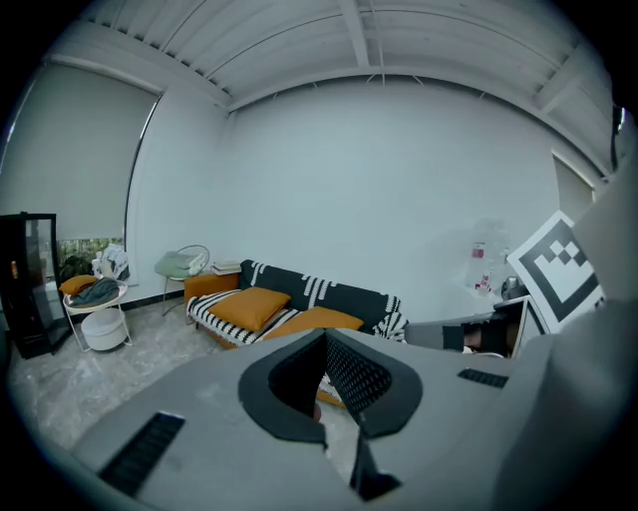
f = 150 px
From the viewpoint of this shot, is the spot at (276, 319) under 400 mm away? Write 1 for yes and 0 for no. 0
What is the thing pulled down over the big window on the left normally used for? It is a blind, used to block out light and give privacy.
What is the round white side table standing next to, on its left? A black cabinet with a glass door
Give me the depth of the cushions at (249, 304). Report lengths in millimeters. The estimated depth of the cushions at (249, 304) from the camera is 917 mm.
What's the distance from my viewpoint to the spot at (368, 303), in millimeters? Measured from the camera, the spot at (368, 303) is 1070 mm away.
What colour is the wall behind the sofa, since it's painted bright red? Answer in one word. White
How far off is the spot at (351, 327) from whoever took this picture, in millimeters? The camera sees the spot at (351, 327) at a depth of 892 mm.
